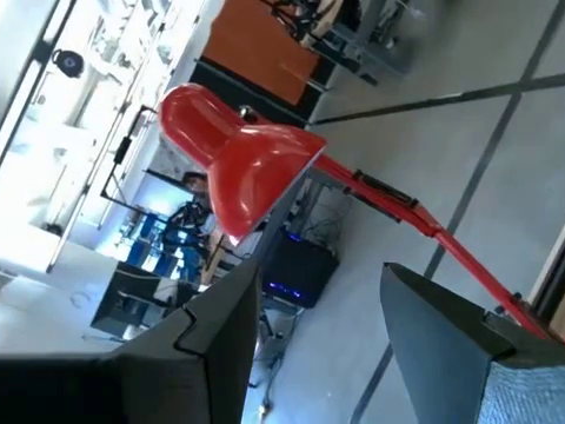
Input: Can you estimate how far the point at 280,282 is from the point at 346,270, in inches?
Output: 21.5 in
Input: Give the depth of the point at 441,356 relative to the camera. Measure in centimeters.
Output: 7.3 cm
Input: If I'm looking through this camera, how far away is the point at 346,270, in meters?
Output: 2.848 m
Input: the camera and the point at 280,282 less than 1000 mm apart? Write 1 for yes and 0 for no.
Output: 0
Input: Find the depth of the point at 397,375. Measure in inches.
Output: 74.7 in
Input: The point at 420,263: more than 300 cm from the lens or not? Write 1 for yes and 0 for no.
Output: 0
